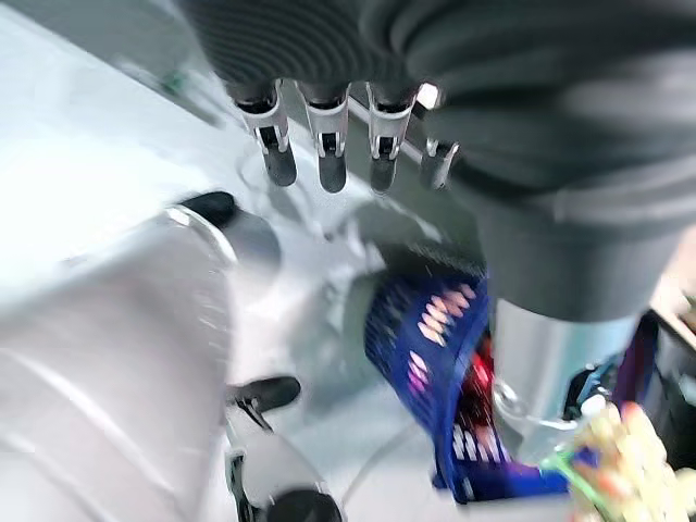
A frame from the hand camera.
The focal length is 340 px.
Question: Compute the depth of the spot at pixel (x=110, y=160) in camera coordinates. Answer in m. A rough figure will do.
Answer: 0.51 metres, roughly.

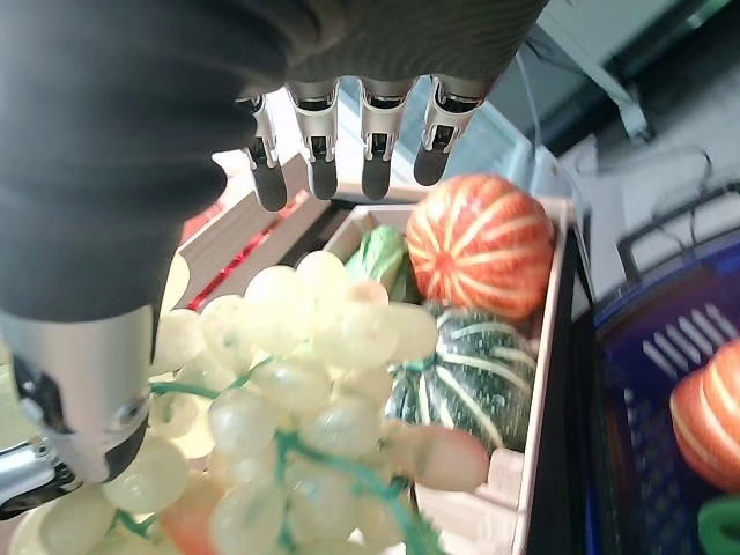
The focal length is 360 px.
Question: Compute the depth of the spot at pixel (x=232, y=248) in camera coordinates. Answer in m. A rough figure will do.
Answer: 0.54 metres, roughly.

